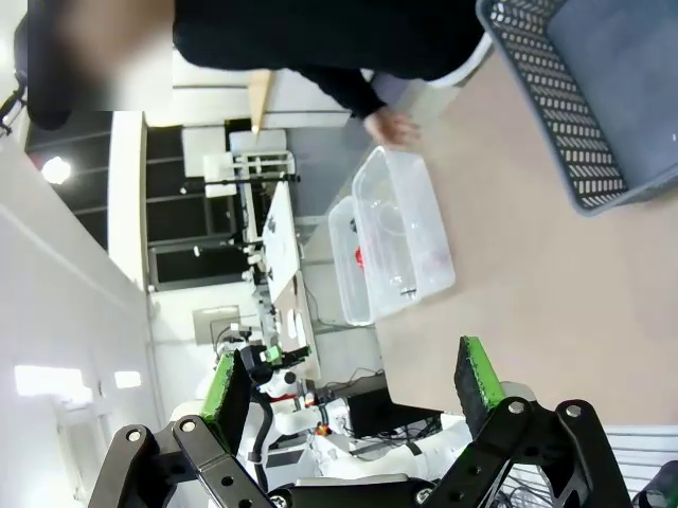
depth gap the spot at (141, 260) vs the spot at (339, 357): 121 cm
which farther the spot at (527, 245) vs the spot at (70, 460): The spot at (70, 460)
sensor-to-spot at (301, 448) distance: 269 cm
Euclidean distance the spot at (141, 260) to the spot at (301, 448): 307 cm
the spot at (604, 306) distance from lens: 42 cm
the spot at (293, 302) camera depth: 203 cm
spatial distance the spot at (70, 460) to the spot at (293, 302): 218 cm
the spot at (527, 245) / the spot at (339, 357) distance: 271 cm
